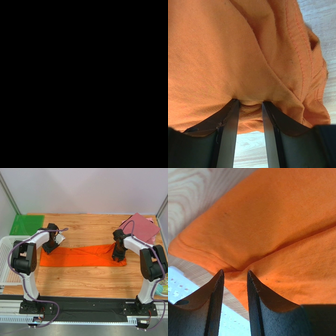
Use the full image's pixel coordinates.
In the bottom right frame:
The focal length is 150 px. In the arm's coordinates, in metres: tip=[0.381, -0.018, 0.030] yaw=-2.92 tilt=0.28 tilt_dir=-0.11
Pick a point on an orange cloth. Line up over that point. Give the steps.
Orange cloth: pixel (295, 231)
Where the gripper would land: (237, 265)
Offset right in the image ≈ 0.044 m
Offset up in the image ≈ 0.046 m
Image right, in the arm's axes = (cos(yaw), sin(yaw)) = (cos(-2.92), sin(-2.92)) = (-0.976, -0.220)
Image up, in the arm's axes = (-sin(yaw), cos(yaw)) = (0.220, -0.976)
Move = offset right × image right + offset up × image up = 0.044 × (-0.976, -0.220) + 0.046 × (0.220, -0.976) = (-0.033, -0.055) m
New position = tip + move = (0.381, -0.018) + (-0.033, -0.055) = (0.348, -0.073) m
Length of the move = √((-0.033)² + (-0.055)²) = 0.064 m
Lined up before the move (within 0.02 m)? 0.064 ≥ 0.02, so no
